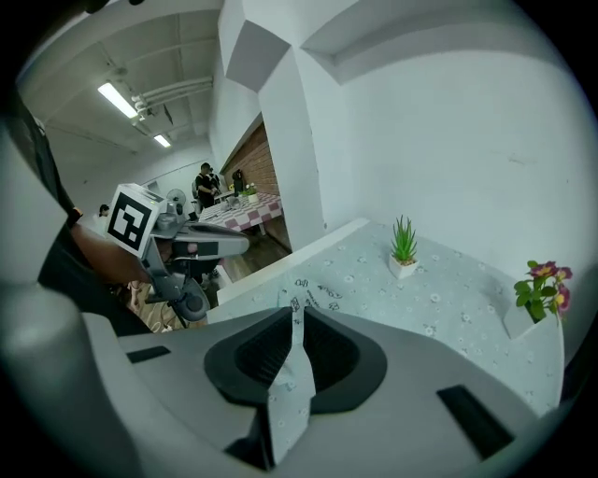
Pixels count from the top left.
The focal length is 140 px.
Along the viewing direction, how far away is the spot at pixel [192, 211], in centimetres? around 400.0 centimetres
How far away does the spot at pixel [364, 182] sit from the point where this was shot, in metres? around 0.539 metres
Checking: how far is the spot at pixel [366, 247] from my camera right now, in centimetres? around 40.7 centimetres
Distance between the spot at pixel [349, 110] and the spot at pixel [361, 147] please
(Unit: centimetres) around 15.8 centimetres
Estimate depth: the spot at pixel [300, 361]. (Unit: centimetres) around 18.2 centimetres
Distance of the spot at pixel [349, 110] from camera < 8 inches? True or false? false
